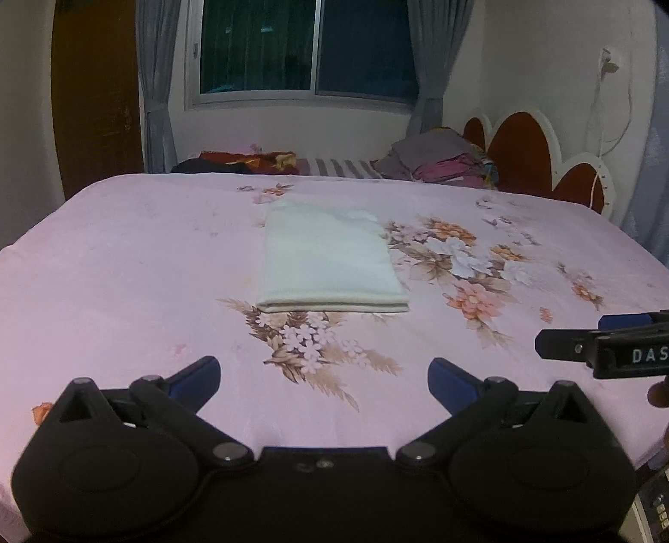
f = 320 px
In this image, the depth of the spot at (508, 393) is roughly 0.08 meters.
Taking depth into account, the spot at (478, 117) and the spot at (505, 181) are 0.58 meters apart.
The spot at (554, 396) appears at a camera distance of 0.07 meters.
As the crow flies, the spot at (508, 393) to the spot at (175, 79) is 2.36 meters.
Measured in 3D, the distance from the spot at (576, 252) to the spot at (554, 396) is 0.76 meters.
Of the spot at (576, 252) and the spot at (505, 181), the camera is farther from the spot at (505, 181).
The spot at (175, 79) has a depth from the camera of 1.67 meters.
Looking through the camera, the spot at (478, 117) is about 1.88 meters away.
